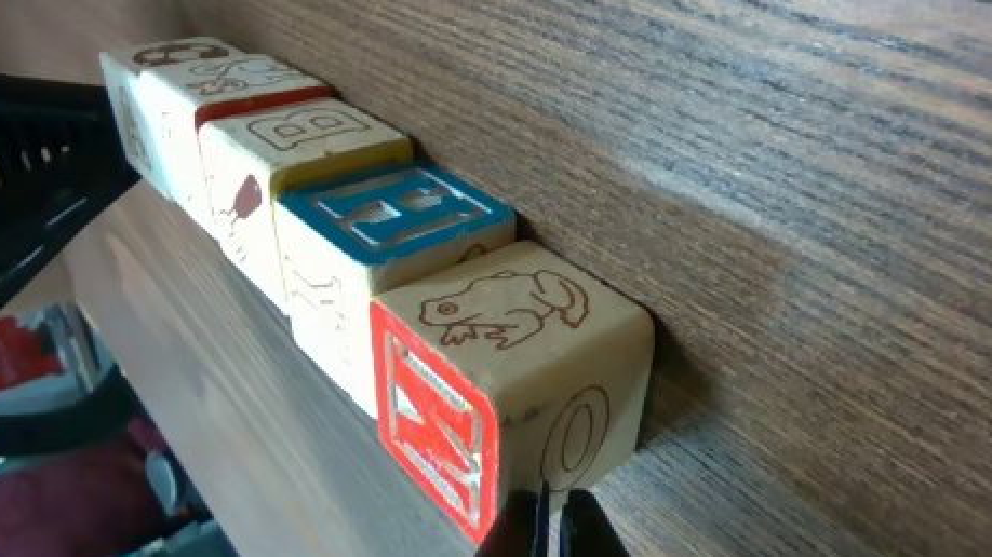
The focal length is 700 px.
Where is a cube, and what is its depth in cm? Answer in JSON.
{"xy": [513, 346], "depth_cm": 9.4}
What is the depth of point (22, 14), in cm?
35.3
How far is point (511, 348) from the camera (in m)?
0.093
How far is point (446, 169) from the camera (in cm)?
12.8
